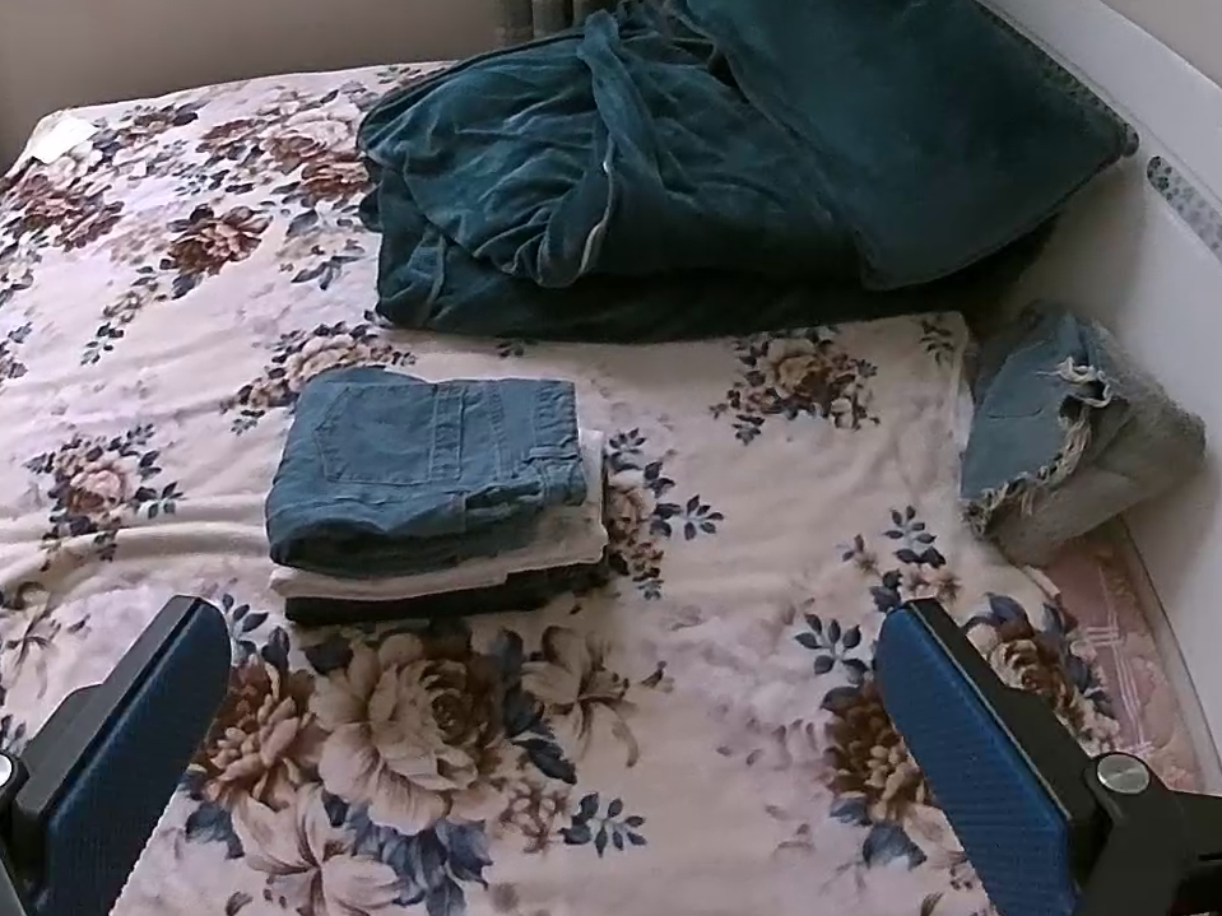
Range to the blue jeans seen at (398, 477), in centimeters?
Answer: 66.2 centimeters.
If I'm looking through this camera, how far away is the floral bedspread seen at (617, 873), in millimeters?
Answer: 527 millimeters.
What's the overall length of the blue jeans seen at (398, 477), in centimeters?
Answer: 27.2 centimeters.
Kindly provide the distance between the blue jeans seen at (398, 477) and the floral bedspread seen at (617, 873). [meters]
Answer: 0.381 meters.
